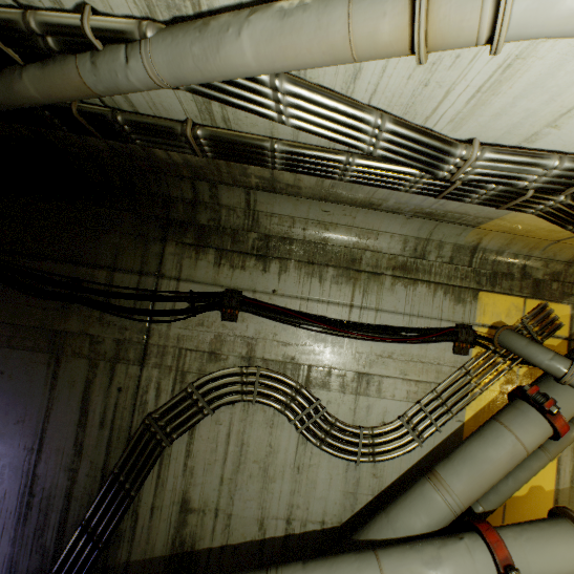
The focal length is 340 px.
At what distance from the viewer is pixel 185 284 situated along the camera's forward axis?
4.27m

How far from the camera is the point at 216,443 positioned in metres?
4.15

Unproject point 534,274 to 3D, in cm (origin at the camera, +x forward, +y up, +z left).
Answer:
(435, 17, -335)

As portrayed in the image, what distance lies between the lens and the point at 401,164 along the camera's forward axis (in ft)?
7.99

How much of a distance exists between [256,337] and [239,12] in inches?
131

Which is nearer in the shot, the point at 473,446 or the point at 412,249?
the point at 473,446

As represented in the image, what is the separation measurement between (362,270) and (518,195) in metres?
1.97

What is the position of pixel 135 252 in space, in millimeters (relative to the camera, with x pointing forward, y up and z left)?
(4291, 429, 1866)

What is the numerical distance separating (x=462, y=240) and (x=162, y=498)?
16.1ft

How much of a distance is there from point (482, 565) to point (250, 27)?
14.4 ft

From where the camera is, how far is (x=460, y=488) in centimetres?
345

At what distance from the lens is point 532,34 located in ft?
3.66

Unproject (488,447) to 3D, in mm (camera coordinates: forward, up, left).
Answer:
(3537, -1754, -2204)

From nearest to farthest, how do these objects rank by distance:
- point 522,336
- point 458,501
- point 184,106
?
point 184,106, point 458,501, point 522,336

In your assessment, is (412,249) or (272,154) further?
(412,249)

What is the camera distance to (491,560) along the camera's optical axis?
2.98 meters

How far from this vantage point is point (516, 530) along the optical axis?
10.4 ft

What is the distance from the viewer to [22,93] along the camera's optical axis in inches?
85.0

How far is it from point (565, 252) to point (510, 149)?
298cm

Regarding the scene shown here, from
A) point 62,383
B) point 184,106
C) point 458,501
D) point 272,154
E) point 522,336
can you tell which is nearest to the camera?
point 184,106

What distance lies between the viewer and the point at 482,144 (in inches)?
89.2

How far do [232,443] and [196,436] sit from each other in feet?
1.45

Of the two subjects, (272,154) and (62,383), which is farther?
(62,383)
